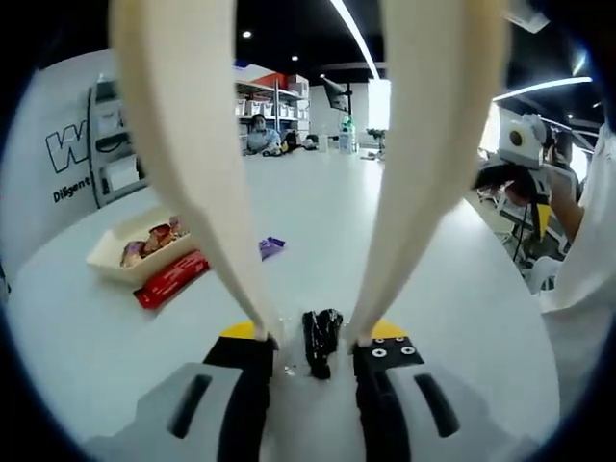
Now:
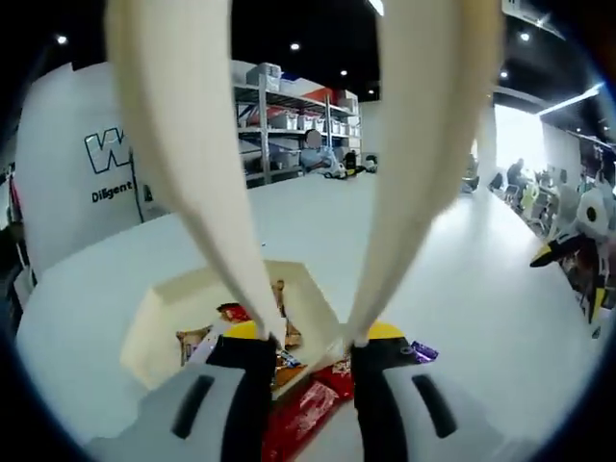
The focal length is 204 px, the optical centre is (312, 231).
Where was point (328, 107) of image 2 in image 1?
[277, 91]
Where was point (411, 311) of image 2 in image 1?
[285, 226]
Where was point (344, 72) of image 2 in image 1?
[295, 58]
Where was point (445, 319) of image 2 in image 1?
[312, 230]
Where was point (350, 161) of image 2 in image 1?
[291, 140]
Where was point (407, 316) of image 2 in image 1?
[280, 228]
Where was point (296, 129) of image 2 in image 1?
[244, 114]
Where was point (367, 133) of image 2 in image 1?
[313, 115]
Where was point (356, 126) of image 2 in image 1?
[305, 109]
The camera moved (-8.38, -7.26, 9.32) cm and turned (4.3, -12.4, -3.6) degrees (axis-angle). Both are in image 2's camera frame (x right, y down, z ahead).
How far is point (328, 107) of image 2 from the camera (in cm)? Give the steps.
In image 1: (277, 91)
Lens distortion: too large to triangulate
Depth ≈ 298.9 cm
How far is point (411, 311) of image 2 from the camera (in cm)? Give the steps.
In image 1: (285, 226)
Lens distortion: too large to triangulate
Depth ≈ 18.9 cm
